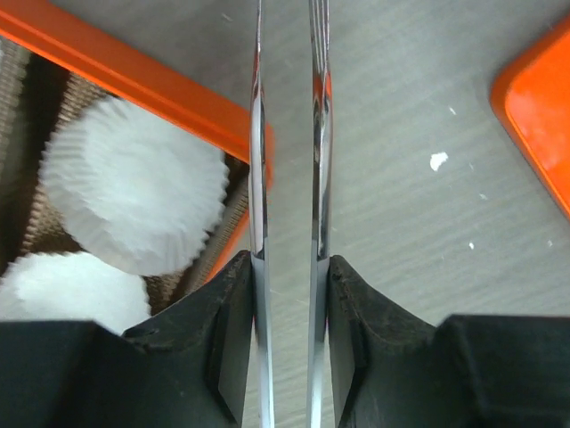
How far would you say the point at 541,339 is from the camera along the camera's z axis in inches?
1.30

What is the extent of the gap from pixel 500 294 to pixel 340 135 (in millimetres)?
158

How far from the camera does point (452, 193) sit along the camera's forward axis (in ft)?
0.721

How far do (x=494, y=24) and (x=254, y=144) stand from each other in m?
0.136

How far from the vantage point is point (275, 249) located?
23.7 centimetres

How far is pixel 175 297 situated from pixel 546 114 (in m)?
0.229

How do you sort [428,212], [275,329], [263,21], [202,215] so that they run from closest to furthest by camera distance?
[263,21]
[202,215]
[428,212]
[275,329]

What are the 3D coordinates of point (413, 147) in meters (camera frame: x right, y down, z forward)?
(0.070, -0.036, 0.208)

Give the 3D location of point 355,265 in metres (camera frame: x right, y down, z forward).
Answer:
(0.045, 0.032, 0.243)

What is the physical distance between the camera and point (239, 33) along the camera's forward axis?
182mm

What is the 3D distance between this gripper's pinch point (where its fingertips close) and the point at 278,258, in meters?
0.092

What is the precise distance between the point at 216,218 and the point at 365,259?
100 mm

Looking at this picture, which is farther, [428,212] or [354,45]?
[428,212]

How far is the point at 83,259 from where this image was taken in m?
0.215

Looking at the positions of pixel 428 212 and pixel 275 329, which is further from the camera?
pixel 275 329

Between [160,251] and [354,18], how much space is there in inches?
6.12

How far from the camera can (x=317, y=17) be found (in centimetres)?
12.4

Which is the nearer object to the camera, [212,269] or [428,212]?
[212,269]

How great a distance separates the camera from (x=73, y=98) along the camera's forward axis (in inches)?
7.20

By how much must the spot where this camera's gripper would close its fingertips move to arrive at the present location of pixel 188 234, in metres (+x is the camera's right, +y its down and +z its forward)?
(-0.054, -0.007, 0.061)

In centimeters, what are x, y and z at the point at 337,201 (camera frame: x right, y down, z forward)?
(3.1, -0.7, 22.2)

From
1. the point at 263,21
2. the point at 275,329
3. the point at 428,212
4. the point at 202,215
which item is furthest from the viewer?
the point at 275,329

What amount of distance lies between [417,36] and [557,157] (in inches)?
4.18

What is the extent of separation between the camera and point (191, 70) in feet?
0.623

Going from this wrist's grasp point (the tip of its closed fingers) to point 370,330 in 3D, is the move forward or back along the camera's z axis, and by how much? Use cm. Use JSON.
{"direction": "back", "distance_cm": 7.6}

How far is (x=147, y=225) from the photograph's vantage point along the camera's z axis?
0.218 m

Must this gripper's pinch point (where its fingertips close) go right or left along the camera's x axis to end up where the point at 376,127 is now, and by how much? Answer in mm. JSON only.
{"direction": "right", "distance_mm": 47}
